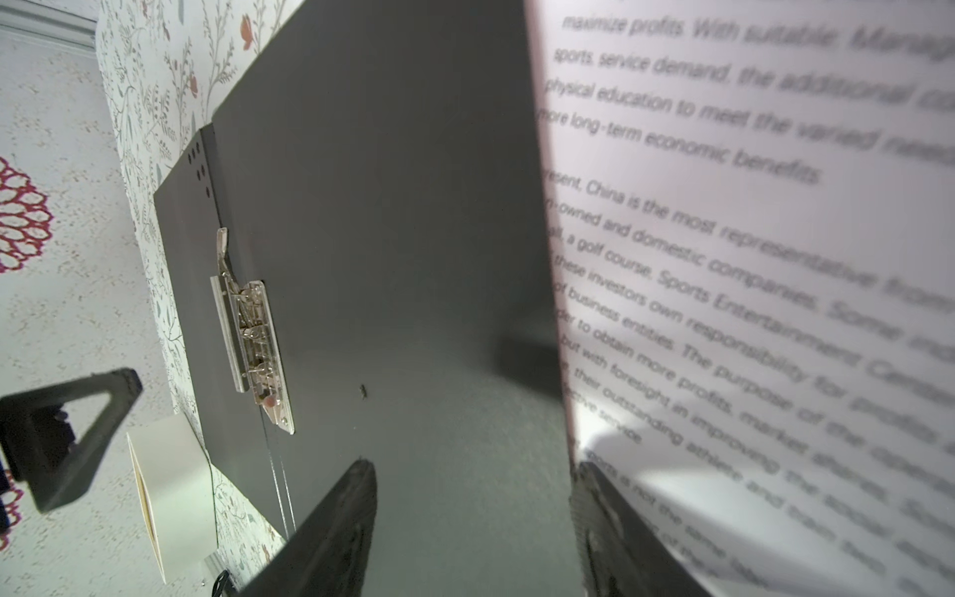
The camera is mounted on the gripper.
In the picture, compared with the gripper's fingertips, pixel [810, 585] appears lower.
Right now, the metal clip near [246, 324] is 20.0 cm from the gripper tips.
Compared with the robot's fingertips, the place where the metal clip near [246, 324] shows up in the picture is higher.
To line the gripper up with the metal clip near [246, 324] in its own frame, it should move 14.9 cm to the left and 3.1 cm down.
